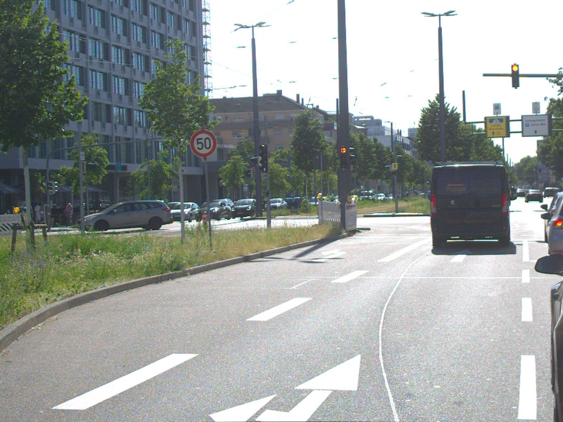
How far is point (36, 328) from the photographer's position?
13103 mm

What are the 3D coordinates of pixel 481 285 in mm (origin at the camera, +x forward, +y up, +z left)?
(19375, -1183, -3226)

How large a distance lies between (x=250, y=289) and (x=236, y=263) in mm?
5793

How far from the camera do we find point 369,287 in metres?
19.2

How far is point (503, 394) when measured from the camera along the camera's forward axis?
29.8ft

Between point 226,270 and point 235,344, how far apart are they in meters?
11.4

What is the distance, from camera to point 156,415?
27.4ft

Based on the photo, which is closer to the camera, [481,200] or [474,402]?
[474,402]

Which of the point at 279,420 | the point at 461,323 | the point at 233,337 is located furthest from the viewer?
the point at 461,323

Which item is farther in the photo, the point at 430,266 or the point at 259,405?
the point at 430,266

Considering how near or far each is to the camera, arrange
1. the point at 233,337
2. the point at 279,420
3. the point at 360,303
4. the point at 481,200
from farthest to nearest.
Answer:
the point at 481,200, the point at 360,303, the point at 233,337, the point at 279,420

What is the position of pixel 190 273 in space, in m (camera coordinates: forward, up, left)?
(21.31, -1.09, 1.61)

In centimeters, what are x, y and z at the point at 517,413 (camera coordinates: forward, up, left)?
(832, -139, -163)

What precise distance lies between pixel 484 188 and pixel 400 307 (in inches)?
631

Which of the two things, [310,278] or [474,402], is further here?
[310,278]

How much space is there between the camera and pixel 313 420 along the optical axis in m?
8.07

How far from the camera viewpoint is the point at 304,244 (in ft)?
103

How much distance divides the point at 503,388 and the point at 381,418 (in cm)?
157

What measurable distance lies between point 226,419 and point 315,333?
478 cm

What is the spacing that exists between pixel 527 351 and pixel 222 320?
163 inches

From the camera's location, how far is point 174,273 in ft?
68.9

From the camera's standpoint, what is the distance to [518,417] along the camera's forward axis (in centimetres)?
817

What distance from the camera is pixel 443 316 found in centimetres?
1460
